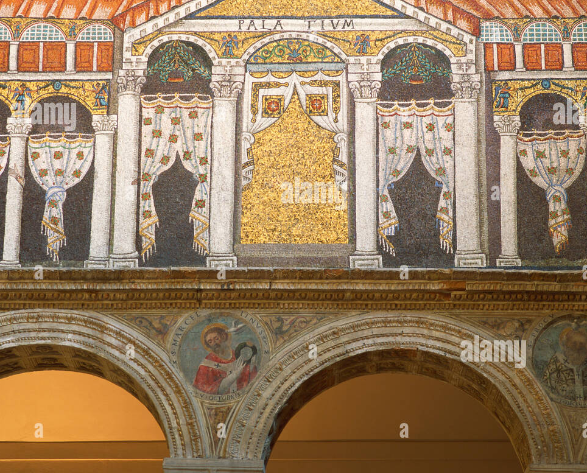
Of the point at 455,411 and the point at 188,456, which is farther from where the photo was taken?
the point at 455,411

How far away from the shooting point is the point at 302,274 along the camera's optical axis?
487 inches

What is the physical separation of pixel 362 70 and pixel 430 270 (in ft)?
7.73

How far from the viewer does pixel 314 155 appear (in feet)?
42.5

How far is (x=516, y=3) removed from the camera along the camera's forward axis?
13387 millimetres

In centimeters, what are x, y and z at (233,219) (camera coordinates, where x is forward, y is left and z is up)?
(1274, 62, 18)

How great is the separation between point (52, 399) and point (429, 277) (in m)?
5.91

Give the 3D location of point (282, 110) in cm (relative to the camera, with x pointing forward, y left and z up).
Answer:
(1310, 11, 134)

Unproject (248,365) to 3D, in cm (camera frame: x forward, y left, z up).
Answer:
(1221, 44, -128)

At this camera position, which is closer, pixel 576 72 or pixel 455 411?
pixel 576 72

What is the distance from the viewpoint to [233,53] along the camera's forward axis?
1327 centimetres

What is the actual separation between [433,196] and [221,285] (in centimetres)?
240

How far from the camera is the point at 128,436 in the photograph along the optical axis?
1613 centimetres

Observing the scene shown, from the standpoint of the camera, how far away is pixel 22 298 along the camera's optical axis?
40.8 feet

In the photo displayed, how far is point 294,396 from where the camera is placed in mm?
12263

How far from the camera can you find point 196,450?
11.9 metres

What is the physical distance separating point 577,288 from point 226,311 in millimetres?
3526

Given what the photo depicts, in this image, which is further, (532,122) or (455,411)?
(455,411)

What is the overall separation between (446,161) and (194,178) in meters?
2.65

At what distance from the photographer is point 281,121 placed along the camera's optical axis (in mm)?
13061

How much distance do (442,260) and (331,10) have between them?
9.98ft
